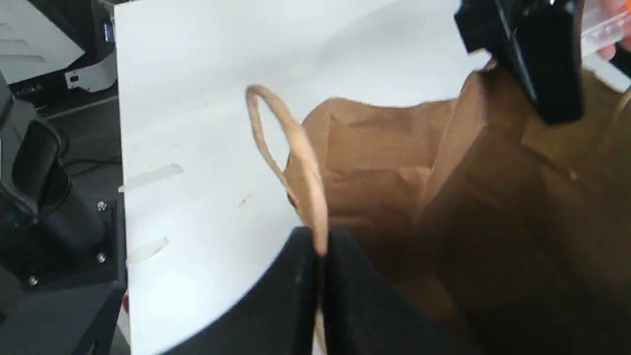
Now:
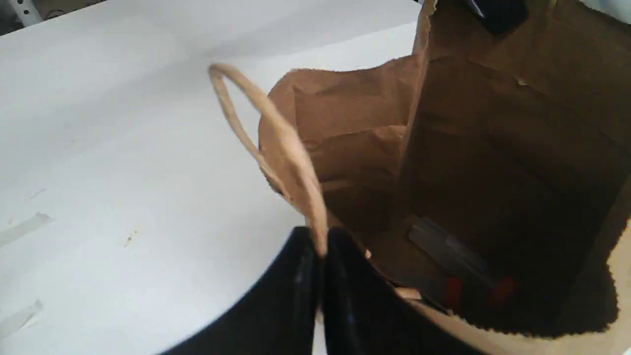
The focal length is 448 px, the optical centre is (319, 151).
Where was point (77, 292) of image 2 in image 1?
[197, 237]
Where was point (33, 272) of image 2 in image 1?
[165, 212]
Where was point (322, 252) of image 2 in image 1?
on the gripper
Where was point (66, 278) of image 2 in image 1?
[190, 223]
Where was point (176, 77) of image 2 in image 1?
[299, 61]
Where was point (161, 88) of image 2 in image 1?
[285, 71]
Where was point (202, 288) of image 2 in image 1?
hidden
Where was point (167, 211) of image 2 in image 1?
[277, 183]
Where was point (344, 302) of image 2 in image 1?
on the gripper
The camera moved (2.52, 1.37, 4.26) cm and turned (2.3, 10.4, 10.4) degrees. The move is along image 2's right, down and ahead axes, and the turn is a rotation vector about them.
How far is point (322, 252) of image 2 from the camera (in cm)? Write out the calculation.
In image 1: it moves with the camera, so can't triangulate
Depth by eye ~ 10.4 cm
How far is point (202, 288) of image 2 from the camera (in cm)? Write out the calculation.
In image 1: hidden, so can't triangulate
Depth by eye ~ 43.0 cm
